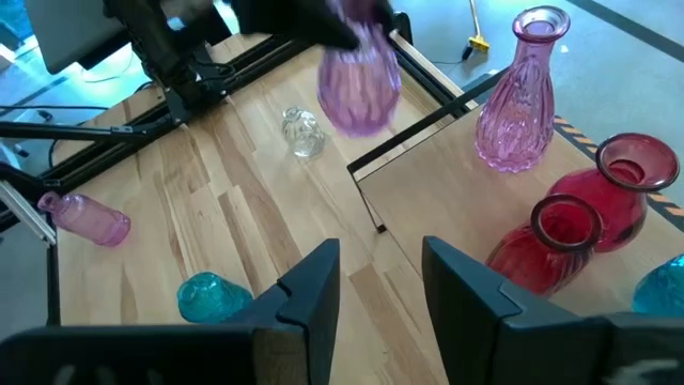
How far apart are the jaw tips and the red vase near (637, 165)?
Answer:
About 211 mm.
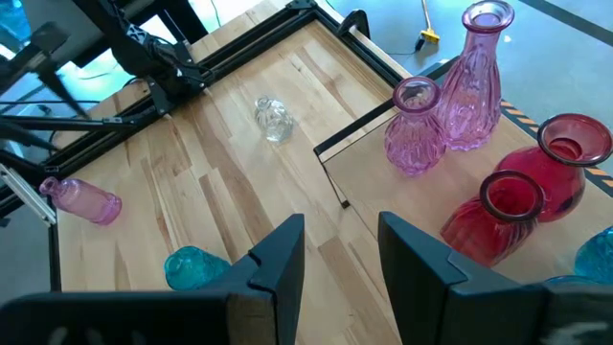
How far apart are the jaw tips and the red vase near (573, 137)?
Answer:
About 211 mm.
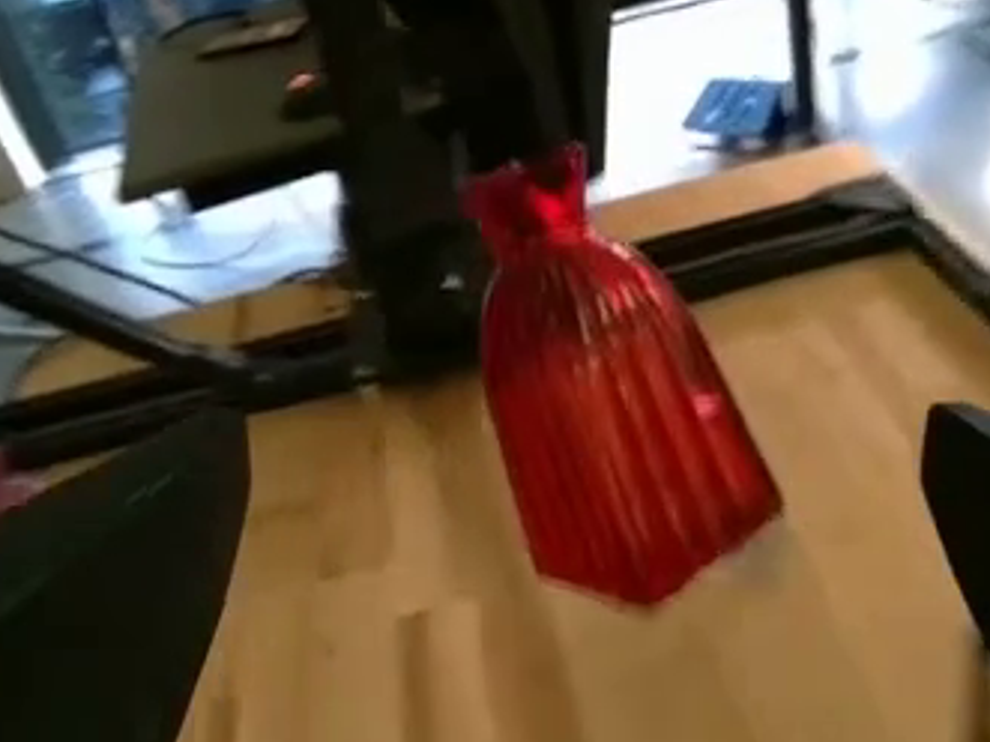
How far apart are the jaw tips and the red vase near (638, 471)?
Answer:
About 125 mm.
